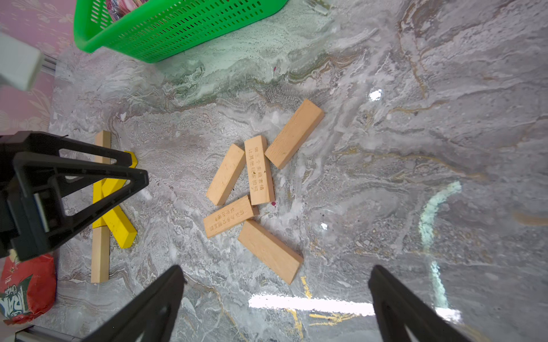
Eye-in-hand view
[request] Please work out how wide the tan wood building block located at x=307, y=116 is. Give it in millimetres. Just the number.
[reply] 27
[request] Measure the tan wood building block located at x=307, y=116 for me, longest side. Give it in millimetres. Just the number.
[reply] 73
